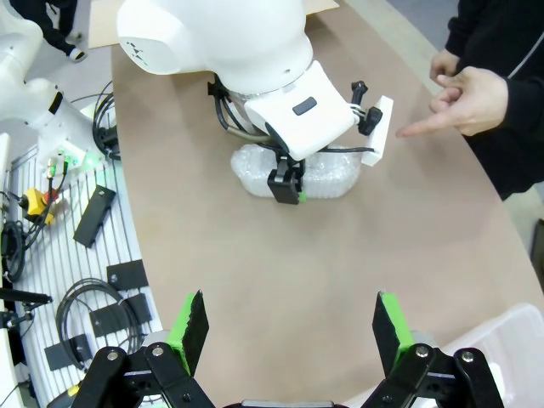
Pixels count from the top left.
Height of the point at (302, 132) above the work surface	9.0 in
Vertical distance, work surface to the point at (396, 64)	0.0 in
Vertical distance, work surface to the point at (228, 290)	0.0 in
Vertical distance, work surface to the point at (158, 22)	12.5 in
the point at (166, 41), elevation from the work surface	12.1 in
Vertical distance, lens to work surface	17.4 in
